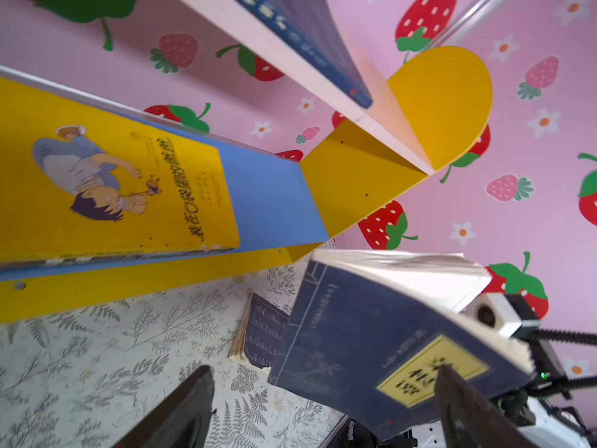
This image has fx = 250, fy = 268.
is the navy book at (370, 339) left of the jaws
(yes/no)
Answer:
No
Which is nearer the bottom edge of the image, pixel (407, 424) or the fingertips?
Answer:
Pixel (407, 424)
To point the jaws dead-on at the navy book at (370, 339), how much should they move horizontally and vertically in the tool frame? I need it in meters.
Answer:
0.032 m to the right; 0.049 m down
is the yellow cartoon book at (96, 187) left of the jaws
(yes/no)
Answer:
Yes
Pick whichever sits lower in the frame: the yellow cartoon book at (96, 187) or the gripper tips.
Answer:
The gripper tips
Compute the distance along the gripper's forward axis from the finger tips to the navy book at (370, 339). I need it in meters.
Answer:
Around 0.061 m
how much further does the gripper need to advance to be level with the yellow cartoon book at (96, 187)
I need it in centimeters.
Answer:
Around 17.1 cm
